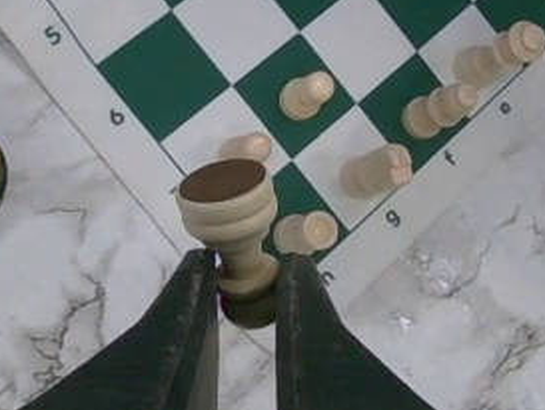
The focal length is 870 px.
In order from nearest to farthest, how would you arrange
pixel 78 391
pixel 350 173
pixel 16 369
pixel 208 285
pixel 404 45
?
pixel 78 391
pixel 208 285
pixel 16 369
pixel 350 173
pixel 404 45

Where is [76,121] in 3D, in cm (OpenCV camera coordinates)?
(-7.1, -3.1, 31.5)

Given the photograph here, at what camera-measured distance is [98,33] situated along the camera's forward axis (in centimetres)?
32.1

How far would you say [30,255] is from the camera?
30.6 centimetres

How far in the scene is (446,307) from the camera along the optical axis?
1.153ft

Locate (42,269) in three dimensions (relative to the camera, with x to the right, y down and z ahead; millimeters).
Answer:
(-80, 22, 307)

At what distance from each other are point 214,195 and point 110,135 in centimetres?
18.9

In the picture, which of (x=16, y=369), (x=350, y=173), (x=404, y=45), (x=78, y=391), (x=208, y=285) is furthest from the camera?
(x=404, y=45)

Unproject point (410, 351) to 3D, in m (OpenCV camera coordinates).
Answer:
(0.055, 0.057, 0.345)

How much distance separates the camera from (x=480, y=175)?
14.25 inches

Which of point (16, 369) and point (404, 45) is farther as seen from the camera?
point (404, 45)

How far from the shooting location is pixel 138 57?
324 millimetres

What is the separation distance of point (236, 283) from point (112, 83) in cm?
19.4

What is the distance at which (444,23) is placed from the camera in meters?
0.365

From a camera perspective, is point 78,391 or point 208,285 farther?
point 208,285

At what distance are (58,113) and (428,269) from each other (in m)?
0.157

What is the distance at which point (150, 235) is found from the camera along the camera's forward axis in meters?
0.319

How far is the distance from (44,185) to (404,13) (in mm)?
163

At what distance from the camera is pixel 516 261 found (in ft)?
1.192

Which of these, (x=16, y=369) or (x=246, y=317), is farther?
(x=16, y=369)

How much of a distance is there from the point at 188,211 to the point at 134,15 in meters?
0.205

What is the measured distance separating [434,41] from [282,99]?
0.249 ft

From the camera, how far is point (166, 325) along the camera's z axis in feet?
0.359
